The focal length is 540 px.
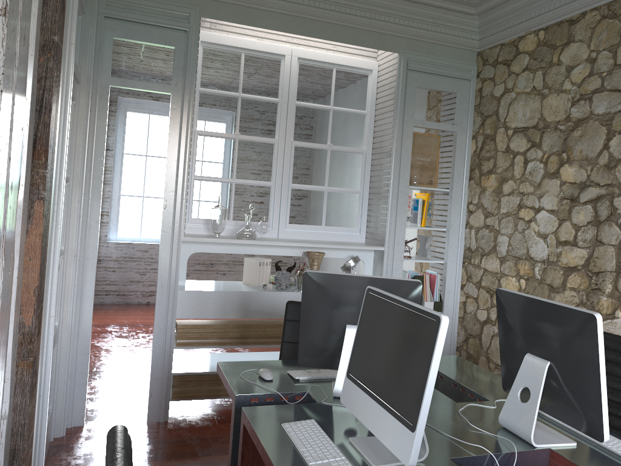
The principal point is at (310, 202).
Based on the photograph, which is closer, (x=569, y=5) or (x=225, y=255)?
(x=569, y=5)

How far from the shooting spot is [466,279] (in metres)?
4.18

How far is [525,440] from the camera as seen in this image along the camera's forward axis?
185 cm

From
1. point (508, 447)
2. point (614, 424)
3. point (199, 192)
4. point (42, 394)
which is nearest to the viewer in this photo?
point (508, 447)

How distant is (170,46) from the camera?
3470 millimetres

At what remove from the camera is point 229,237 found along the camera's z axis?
378 cm

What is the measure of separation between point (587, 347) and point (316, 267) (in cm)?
235

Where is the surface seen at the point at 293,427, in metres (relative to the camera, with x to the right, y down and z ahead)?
(-0.06, 0.75, 1.79)

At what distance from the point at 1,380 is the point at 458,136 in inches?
138

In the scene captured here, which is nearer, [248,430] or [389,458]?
[389,458]

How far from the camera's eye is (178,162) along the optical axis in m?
3.49

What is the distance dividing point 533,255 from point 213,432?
236cm

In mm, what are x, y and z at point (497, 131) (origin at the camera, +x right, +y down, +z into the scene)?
(1374, -521, 3942)

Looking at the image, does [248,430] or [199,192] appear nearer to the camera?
[248,430]

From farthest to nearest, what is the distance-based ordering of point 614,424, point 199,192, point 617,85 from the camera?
point 199,192 > point 617,85 > point 614,424

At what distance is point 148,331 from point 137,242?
1.73m

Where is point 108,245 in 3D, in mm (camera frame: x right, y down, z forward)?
(-2603, 546, 6912)

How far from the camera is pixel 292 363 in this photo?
254 cm

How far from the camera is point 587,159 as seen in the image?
317 cm

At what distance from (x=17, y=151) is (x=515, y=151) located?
3196 mm

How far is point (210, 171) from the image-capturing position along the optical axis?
393 cm

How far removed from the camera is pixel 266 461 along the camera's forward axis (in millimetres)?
1620

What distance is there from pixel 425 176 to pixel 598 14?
1.63 meters
